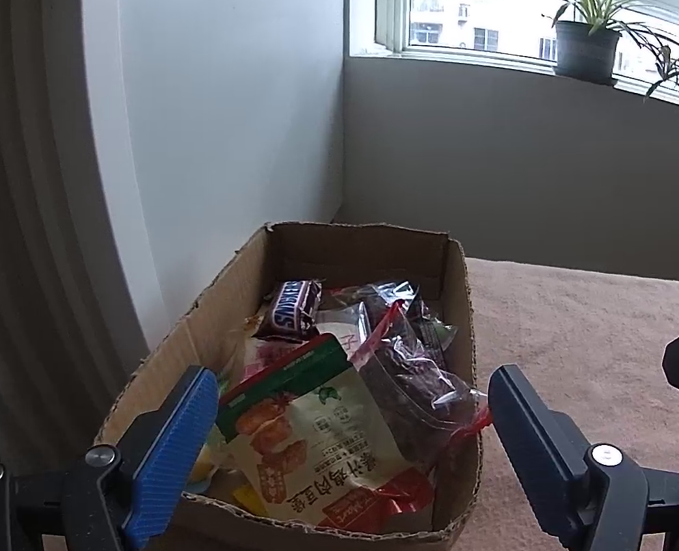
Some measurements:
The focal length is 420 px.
From the viewpoint of this photo, the spot at (197, 129) is thirteen inches away.
The spot at (147, 202) appears at a camera distance of eleven inches.
The distance from the camera to the spot at (163, 22) is ten inches.
The camera sees the spot at (446, 238) at a depth of thirteen inches.
The distance from the camera to the spot at (229, 345) comes out to twelve inches.
Relative to the camera, the spot at (299, 403) sits at a depth of eight inches.
The estimated depth of the spot at (381, 418) from the camera is seven inches.
